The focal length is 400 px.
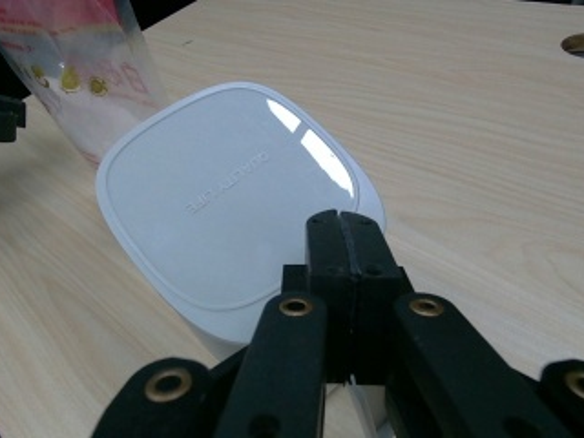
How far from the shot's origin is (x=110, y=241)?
30.5 centimetres

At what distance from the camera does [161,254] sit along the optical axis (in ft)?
0.405

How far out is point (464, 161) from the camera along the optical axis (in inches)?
11.47

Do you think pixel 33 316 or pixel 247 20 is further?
pixel 247 20

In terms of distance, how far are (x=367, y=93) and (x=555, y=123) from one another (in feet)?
0.517

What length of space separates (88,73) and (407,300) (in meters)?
0.207

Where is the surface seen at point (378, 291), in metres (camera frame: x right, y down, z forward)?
(0.017, 0.014, 0.077)

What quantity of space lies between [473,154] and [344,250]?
0.247m

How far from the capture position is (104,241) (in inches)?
12.06

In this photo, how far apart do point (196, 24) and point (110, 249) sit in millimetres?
401

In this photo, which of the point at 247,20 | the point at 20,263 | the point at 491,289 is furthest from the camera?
the point at 247,20

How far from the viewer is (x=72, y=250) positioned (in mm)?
306

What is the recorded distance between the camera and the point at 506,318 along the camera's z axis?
209mm

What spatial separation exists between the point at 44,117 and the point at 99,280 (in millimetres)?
284

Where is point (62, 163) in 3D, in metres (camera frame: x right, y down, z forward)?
(-0.222, -0.054, 0.389)

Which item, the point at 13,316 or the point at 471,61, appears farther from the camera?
the point at 471,61

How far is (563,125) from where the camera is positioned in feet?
0.974

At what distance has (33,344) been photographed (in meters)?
0.256

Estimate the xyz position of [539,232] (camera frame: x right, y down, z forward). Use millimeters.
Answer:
(153, 9, 239)

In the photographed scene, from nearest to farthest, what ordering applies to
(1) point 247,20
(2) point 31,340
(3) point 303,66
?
(2) point 31,340
(3) point 303,66
(1) point 247,20

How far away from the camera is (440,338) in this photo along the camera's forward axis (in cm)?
6.3

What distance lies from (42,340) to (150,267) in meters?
0.191

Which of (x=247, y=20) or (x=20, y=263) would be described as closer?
(x=20, y=263)
